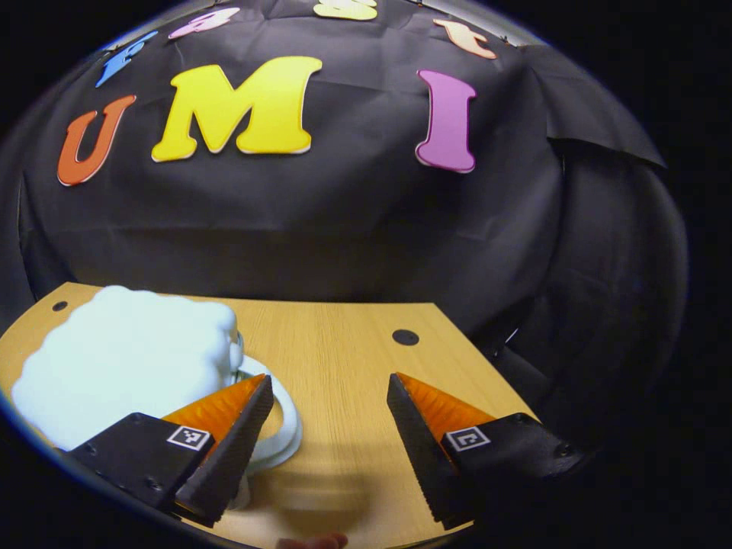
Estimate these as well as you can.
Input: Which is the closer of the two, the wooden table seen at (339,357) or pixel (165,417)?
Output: pixel (165,417)
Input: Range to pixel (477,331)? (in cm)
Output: 62.9 centimeters
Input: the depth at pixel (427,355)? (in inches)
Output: 15.6 inches
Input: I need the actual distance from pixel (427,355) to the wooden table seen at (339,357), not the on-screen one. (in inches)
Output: 6.1 inches
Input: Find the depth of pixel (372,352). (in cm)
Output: 38.7 centimeters
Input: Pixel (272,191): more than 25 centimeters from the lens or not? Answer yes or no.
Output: yes
